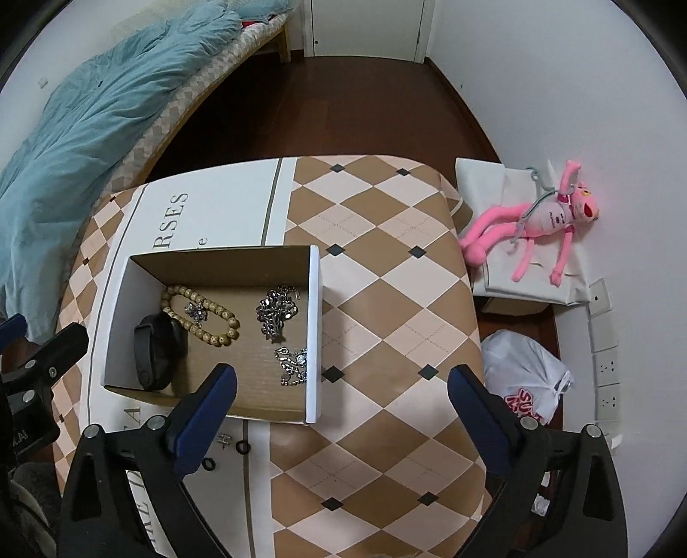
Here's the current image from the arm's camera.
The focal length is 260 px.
> So how far away from us is the spot at x=371, y=421 in this picture? A rough figure will do. Reply in plain English.
The depth of the spot at x=371, y=421 is 20 cm.
> How far does the camera sit from the spot at x=377, y=143? A rough figure will do. Reply in plain English.
The spot at x=377, y=143 is at a depth of 99 cm.
> Estimate how far from the lens the spot at x=444, y=500 is. A rough figure will do. Reply in plain English.
Looking through the camera, the spot at x=444, y=500 is about 17 cm away.
